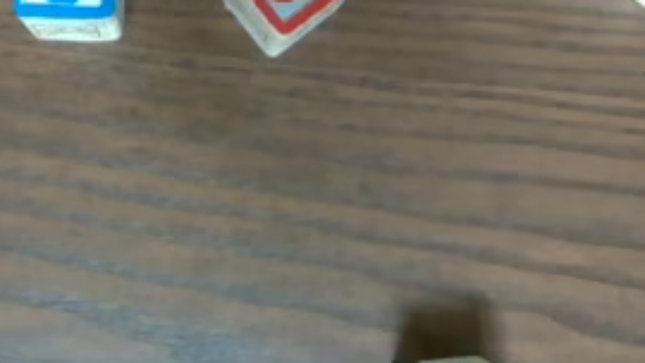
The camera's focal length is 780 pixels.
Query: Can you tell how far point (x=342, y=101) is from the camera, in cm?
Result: 25.8 centimetres
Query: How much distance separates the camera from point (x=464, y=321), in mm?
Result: 263 millimetres
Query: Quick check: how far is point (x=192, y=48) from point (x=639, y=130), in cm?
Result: 14.9 centimetres
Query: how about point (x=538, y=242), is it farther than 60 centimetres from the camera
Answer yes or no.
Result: No
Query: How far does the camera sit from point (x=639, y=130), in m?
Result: 0.276 metres
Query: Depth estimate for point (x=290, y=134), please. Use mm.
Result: 255 millimetres
